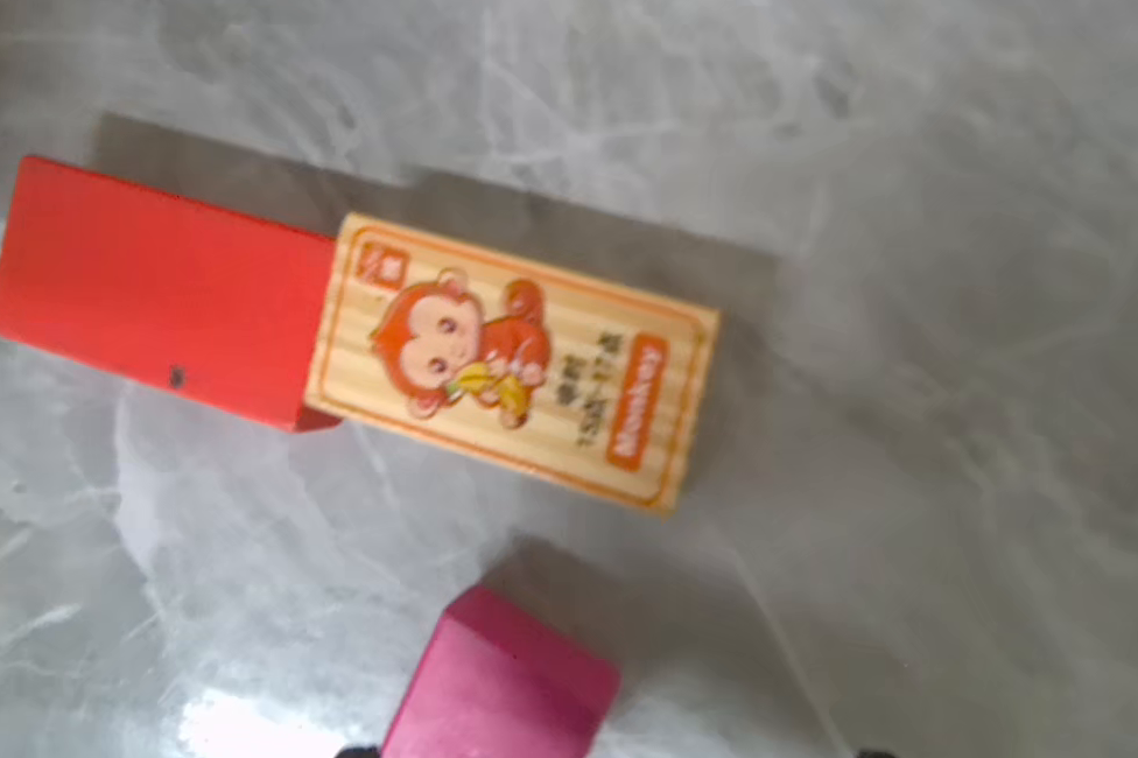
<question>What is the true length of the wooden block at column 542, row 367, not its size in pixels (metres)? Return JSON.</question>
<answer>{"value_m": 0.059}</answer>
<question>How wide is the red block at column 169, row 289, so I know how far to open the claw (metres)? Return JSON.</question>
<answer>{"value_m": 0.028}</answer>
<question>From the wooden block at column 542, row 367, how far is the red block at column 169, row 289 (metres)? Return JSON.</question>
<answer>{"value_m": 0.063}</answer>
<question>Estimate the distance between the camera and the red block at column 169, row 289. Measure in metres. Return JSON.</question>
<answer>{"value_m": 0.127}</answer>
